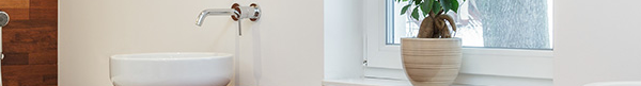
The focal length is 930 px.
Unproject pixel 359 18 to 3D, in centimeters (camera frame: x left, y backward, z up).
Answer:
(-10, -237, 6)

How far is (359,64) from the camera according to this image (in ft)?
7.76

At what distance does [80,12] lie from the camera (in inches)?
127

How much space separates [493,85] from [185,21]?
0.95 m

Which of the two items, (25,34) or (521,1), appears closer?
(521,1)

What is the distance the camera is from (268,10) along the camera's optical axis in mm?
2369

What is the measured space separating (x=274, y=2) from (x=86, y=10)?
3.60 feet

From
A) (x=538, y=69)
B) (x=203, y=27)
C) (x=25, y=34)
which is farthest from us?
(x=25, y=34)

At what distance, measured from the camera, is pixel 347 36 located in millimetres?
2311

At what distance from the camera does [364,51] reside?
7.81ft

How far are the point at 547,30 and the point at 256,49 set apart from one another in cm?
75

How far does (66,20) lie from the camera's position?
3.35 m

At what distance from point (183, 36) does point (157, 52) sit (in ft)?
0.49

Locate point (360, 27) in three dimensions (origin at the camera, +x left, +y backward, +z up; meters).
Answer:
(-0.10, -2.37, 0.04)

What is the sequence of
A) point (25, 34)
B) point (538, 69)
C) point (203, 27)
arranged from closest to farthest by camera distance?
point (538, 69), point (203, 27), point (25, 34)

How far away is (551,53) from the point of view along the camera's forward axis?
2012mm

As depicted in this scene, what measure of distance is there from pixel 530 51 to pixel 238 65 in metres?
0.81

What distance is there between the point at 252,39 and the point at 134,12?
2.02 ft

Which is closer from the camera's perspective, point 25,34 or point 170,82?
point 170,82

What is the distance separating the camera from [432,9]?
2054 millimetres

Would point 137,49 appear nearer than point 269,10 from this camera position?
No

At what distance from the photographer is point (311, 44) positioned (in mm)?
2253

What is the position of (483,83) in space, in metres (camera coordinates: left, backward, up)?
(-0.37, -2.14, -0.09)
